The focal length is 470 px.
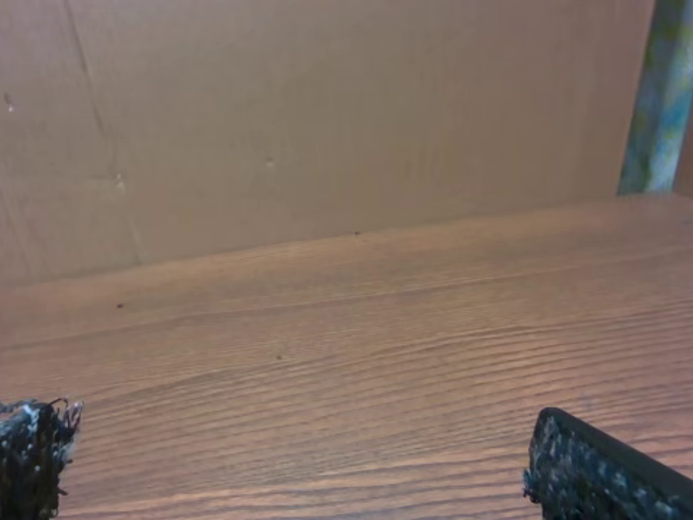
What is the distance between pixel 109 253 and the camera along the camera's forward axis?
0.604 meters

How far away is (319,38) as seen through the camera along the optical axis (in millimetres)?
542

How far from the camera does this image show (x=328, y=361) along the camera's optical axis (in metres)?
0.406

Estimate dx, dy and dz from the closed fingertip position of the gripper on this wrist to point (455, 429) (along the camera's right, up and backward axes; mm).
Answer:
(83, -83, -236)

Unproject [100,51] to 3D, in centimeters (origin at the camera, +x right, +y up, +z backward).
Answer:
(-28.2, 23.9, -50.8)

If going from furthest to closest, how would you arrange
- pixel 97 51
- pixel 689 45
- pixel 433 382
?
1. pixel 689 45
2. pixel 97 51
3. pixel 433 382

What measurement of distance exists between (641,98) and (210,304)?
2.000ft

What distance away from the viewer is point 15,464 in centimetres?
7.2

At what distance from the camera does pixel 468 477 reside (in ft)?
0.972

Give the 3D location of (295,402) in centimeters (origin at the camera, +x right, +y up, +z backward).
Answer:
(-4.0, -11.1, -36.3)

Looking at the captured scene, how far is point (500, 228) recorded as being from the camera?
622 mm

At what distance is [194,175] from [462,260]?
0.345 metres

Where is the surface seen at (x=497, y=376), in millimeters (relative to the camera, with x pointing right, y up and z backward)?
(116, -91, -376)

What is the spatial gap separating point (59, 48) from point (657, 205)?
0.763 meters

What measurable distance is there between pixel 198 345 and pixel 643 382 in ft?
1.202

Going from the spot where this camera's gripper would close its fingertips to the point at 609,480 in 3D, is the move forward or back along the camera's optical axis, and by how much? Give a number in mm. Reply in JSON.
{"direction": "back", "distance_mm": 18}

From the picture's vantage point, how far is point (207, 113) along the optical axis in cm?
55.4

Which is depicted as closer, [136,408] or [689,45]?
[136,408]

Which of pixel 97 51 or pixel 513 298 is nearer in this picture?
pixel 513 298

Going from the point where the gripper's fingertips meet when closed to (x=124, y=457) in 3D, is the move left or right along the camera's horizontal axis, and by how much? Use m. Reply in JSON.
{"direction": "left", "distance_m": 0.151}

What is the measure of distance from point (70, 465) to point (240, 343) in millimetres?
170

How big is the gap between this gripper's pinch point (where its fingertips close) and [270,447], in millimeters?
254

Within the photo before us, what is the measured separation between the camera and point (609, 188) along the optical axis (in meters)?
0.681

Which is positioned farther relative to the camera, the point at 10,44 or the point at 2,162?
the point at 2,162

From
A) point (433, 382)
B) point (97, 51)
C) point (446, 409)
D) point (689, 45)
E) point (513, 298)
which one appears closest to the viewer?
point (446, 409)

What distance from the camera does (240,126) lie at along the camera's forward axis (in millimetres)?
567

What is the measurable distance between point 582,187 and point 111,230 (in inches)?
25.26
